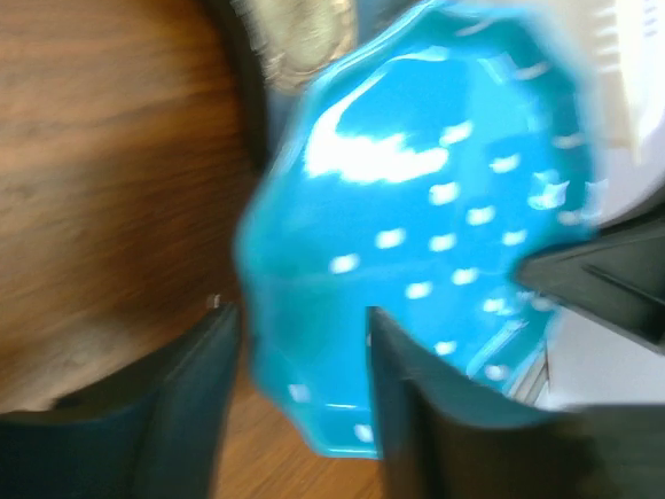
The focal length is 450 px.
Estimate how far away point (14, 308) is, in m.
0.16
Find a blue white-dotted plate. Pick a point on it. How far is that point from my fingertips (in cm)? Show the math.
Where the fingertips would meet: pixel (301, 315), depth ≈ 14.8 cm
Blue white-dotted plate: pixel (435, 163), depth ≈ 18.8 cm
Forward = object depth - fingertip depth = 18.8 - 14.8 = 4.0 cm
Right of the fingertips ≈ 5.4 cm
Down from the fingertips ≈ -5.7 cm
Straight-line distance = sqrt(forward^2 + right^2 + down^2) = sqrt(4.0^2 + 5.4^2 + (-5.7)^2) = 8.8 cm
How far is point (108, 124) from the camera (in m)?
0.18
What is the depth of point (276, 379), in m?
0.16
